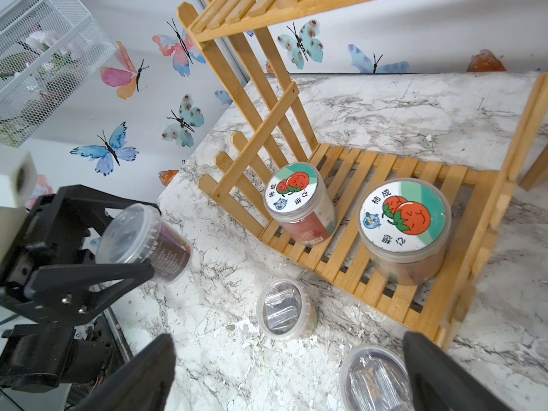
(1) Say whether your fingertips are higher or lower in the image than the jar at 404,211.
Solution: Lower.
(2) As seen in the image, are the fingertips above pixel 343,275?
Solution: Nope.
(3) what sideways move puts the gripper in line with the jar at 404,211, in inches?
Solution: right 4.6
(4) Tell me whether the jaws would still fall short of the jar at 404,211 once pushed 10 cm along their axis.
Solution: Yep.
